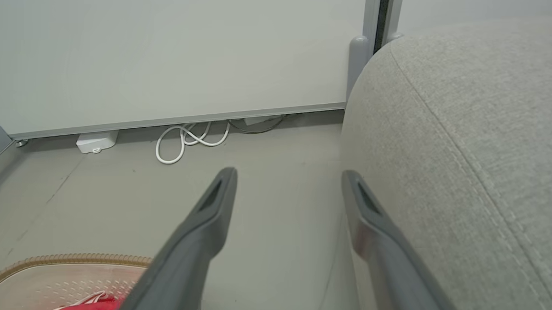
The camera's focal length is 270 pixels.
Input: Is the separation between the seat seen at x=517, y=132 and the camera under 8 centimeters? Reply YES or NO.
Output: NO
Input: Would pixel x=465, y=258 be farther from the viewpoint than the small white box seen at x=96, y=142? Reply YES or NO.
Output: NO
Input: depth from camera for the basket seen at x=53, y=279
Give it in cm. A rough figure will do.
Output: It's about 36 centimeters away.
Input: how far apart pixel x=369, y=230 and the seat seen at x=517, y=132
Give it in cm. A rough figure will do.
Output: About 13 centimeters.
